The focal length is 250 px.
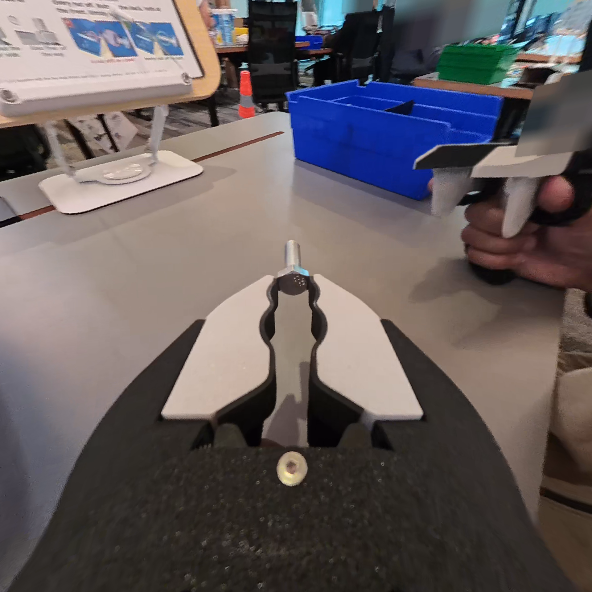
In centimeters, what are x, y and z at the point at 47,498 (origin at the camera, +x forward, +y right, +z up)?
(14.0, -14.0, -11.4)

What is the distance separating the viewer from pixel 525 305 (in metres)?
0.237

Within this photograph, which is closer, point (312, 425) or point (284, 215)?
point (312, 425)

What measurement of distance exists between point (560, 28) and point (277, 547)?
2.848 m

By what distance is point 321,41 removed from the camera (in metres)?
2.775

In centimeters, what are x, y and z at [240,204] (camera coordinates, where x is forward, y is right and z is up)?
(37.0, -8.2, 13.6)

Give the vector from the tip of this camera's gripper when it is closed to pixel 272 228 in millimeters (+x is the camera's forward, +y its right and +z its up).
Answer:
(185, -30, 80)

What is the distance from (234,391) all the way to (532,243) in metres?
0.280

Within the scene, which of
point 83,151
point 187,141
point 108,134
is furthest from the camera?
point 83,151

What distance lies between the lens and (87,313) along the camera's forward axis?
23.0cm

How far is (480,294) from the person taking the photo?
247mm

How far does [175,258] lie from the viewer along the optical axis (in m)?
0.284

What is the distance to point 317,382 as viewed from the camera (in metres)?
0.071

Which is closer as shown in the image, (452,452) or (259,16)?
(452,452)

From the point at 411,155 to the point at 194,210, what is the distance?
314mm

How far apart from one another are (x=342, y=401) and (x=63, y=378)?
227 millimetres

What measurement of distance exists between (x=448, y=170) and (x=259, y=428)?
24.8 cm

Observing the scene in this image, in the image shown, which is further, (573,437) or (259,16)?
(259,16)

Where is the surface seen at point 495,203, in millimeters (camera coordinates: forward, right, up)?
(218, 175, 81)

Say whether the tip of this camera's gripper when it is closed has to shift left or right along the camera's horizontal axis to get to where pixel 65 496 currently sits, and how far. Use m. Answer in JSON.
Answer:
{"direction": "left", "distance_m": 0.044}

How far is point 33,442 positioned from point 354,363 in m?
0.215

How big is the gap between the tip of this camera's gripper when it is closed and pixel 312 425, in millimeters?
98

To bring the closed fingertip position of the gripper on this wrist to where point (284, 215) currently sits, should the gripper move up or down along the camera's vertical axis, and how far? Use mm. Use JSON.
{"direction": "up", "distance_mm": 103}

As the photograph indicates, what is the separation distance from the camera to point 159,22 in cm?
32.5

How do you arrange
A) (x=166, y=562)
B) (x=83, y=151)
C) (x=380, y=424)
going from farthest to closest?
1. (x=83, y=151)
2. (x=380, y=424)
3. (x=166, y=562)

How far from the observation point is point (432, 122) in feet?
0.983

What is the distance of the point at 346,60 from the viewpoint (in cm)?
288.4
